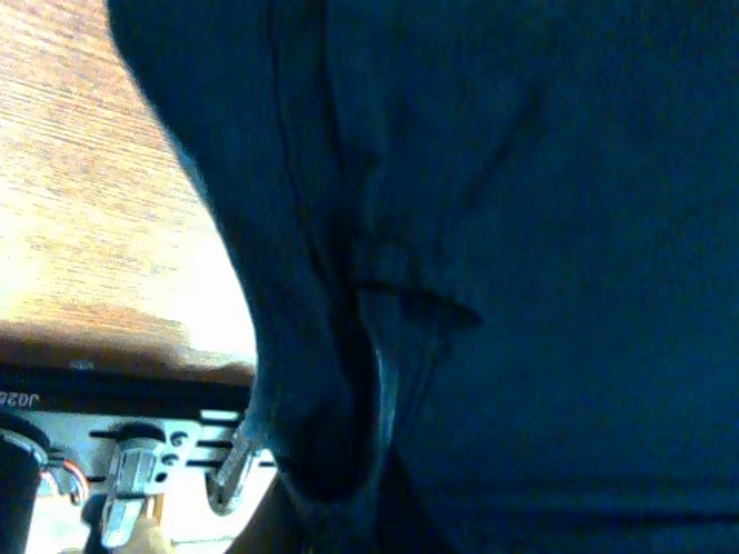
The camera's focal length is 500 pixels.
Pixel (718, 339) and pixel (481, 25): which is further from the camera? Pixel (718, 339)
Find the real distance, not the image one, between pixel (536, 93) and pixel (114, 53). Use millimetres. Roughly 149 millimeters
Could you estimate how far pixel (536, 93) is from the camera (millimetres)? Roughly 189 millimeters
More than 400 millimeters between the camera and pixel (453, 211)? Nope
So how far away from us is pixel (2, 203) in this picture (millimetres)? Roughly 177 millimeters
